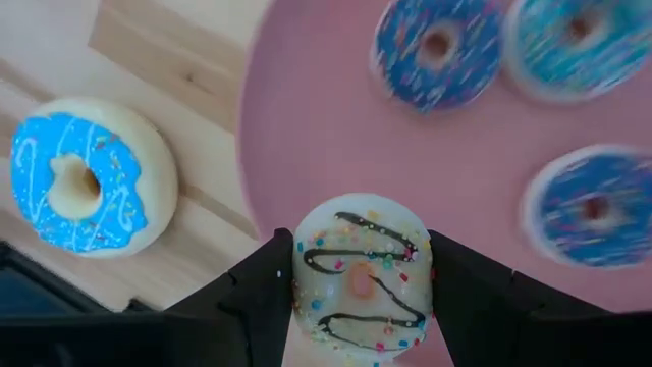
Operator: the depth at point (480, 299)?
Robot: 0.072 m or so.
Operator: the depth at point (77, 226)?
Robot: 0.159 m or so.
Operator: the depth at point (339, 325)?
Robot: 0.088 m or so.
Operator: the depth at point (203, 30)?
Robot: 0.156 m or so.
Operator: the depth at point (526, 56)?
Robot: 0.118 m or so.
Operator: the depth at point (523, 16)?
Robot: 0.114 m or so.
